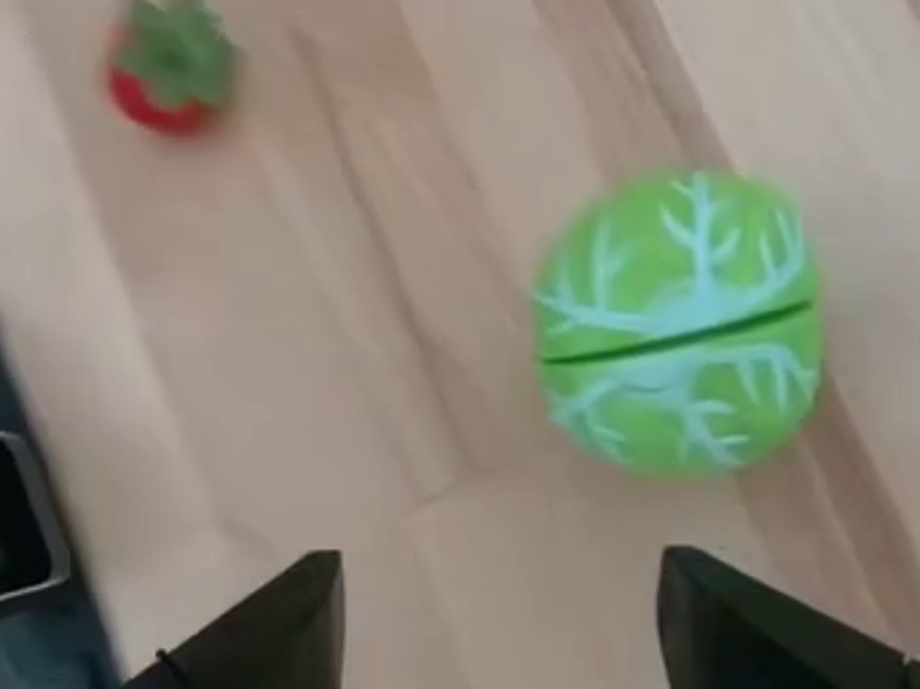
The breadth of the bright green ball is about 4.4cm.
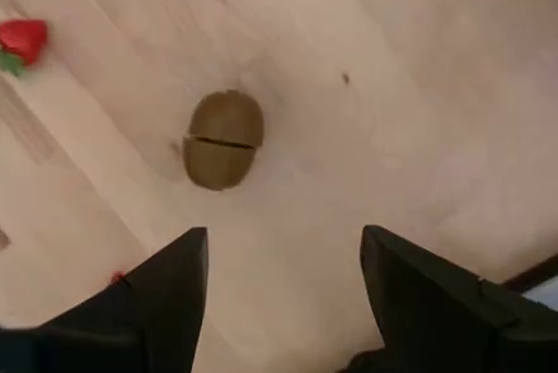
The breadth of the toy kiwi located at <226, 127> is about 4.5cm.
